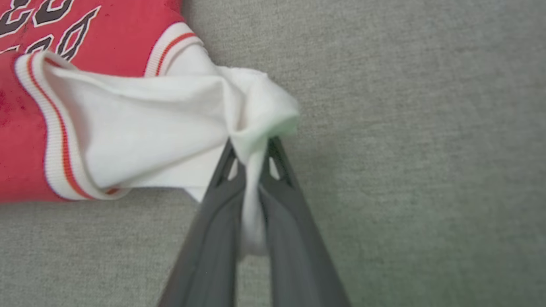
The camera is separated from pixel (427, 203) by 11.9 cm.
Pixel (391, 49) sits 14.2 cm from the camera.
In this image, the depth of pixel (494, 280) is roughly 10.7 cm.
The straight-line distance between pixel (318, 41) and pixel (427, 203) is 8.5 cm.
From the viewpoint of this photo, pixel (81, 9) is 21.0 cm away.
